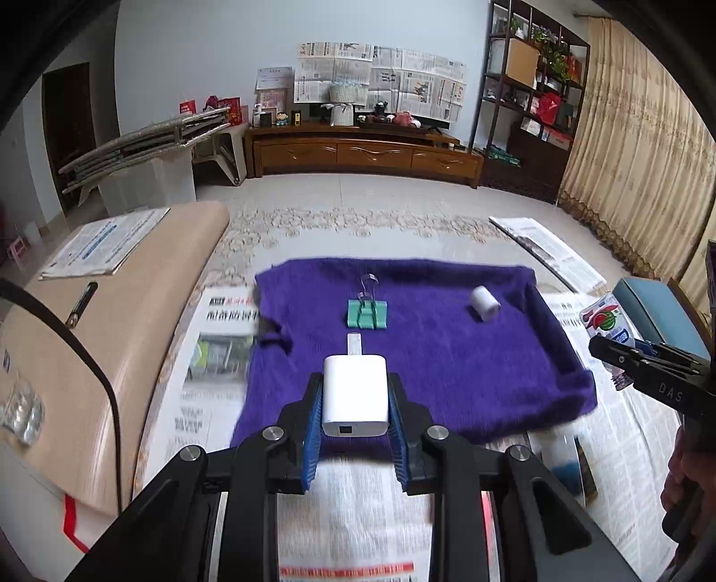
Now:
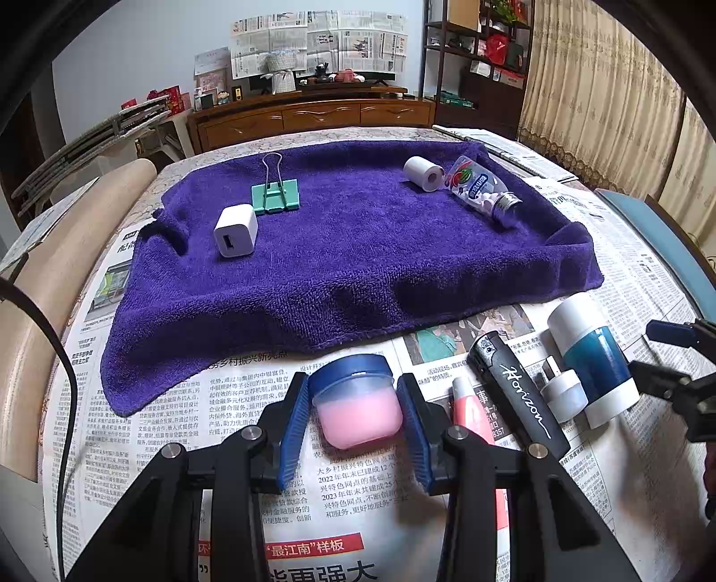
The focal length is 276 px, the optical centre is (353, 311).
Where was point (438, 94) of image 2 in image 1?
[488, 148]
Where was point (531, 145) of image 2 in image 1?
[569, 209]
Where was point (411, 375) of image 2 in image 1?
hidden
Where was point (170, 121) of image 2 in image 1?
[227, 132]
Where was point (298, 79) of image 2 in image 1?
[356, 114]
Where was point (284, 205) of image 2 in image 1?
[374, 325]
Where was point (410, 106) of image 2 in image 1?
[459, 158]
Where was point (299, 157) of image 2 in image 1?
[383, 268]
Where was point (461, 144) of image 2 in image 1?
[514, 269]
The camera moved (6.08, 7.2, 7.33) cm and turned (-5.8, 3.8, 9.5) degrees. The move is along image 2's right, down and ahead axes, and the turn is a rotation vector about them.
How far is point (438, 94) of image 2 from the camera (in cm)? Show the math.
In image 1: (488, 148)
Lens distortion: too large to triangulate
Estimated depth ≈ 165.2 cm
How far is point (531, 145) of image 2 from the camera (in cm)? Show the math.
In image 1: (569, 209)
Lens distortion: too large to triangulate
Estimated depth ≈ 192.2 cm
